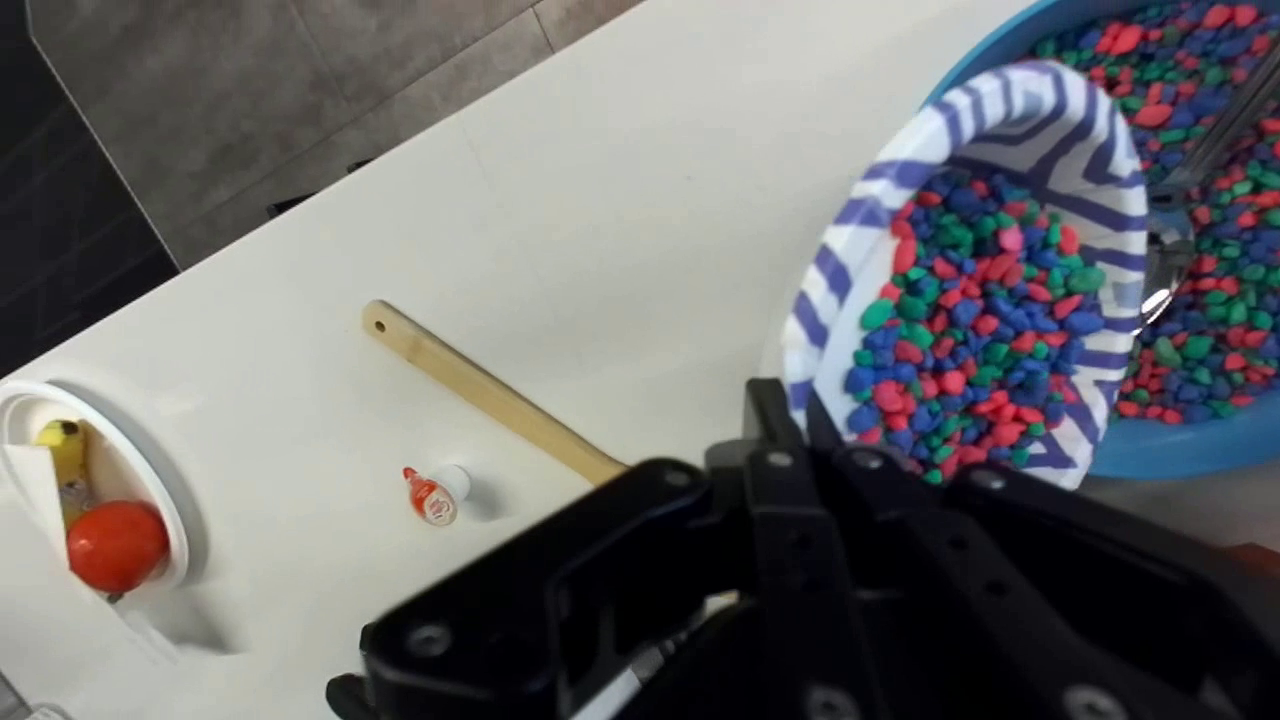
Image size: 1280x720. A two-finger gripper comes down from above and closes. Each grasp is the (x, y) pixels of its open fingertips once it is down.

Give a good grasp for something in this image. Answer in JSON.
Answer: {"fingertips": [[411, 450], [466, 517]]}

